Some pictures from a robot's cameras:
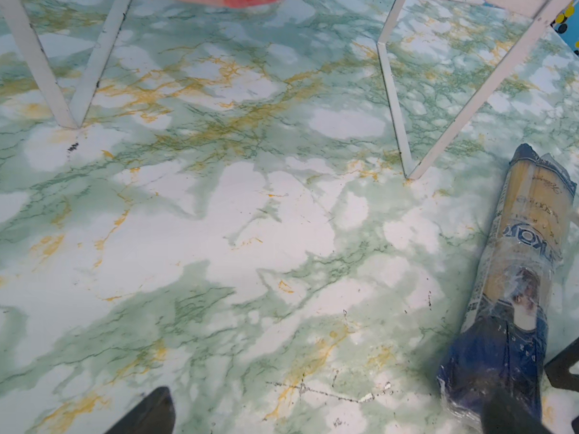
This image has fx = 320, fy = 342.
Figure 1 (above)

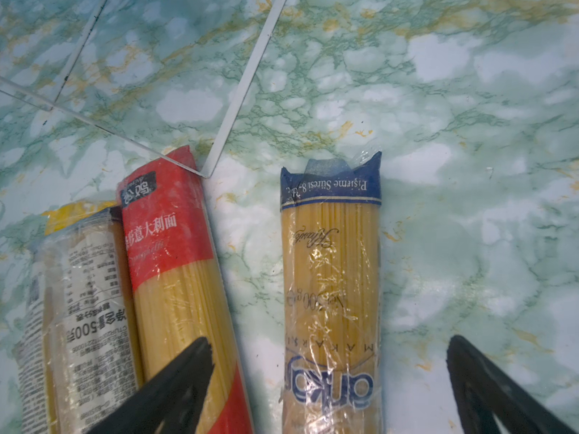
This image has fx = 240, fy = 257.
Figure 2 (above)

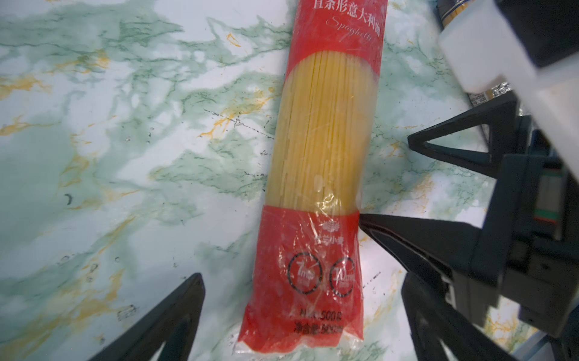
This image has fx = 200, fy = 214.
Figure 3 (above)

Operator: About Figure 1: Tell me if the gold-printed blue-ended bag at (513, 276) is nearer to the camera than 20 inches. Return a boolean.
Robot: True
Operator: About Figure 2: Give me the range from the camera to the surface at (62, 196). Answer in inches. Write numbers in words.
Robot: Thirteen inches
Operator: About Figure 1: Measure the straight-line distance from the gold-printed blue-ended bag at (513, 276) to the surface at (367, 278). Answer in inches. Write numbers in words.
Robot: Five inches
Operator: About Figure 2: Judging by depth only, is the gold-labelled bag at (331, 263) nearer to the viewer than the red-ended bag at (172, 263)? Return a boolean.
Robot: True
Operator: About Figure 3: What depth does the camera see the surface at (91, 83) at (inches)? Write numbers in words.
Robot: Five inches
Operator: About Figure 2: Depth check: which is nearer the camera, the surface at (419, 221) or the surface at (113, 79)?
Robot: The surface at (419, 221)
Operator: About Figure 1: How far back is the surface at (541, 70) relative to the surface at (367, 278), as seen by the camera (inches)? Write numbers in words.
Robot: Nine inches
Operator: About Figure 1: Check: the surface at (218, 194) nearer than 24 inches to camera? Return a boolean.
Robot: True
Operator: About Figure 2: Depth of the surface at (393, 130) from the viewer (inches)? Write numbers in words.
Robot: Seven inches
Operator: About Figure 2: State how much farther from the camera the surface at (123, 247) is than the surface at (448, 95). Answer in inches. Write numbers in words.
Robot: Two inches
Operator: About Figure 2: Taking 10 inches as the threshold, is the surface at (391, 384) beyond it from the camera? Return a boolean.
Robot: False
